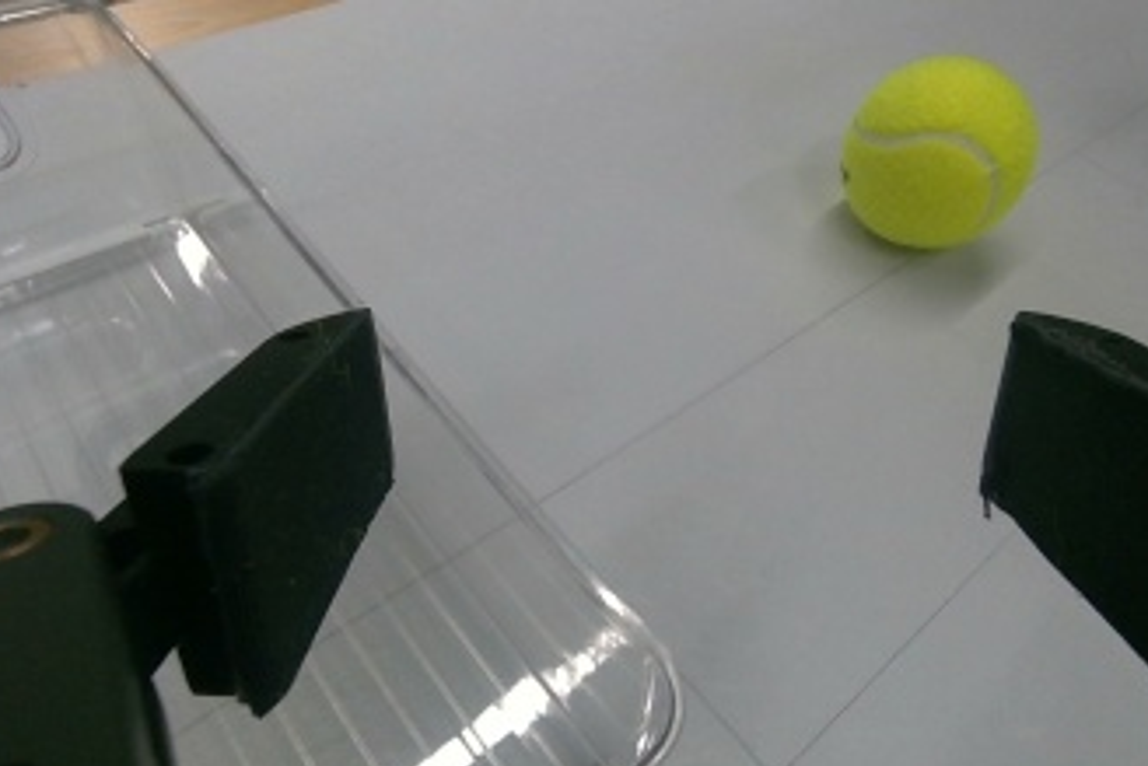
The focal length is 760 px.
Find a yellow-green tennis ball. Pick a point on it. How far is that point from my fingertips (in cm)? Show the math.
Where the fingertips would meet: pixel (674, 387), depth ≈ 10.8 cm
Yellow-green tennis ball: pixel (943, 134), depth ≈ 24.7 cm
Forward = object depth − fingertip depth = 24.7 − 10.8 = 13.9 cm
Right of the fingertips ≈ 9.4 cm
Down from the fingertips ≈ -8.9 cm
Straight-line distance = √(forward² + right² + down²) = √(13.9² + 9.4² + (-8.9)²) = 19.0 cm
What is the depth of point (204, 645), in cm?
7.2
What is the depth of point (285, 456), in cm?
7.7
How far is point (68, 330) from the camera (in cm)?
23.5
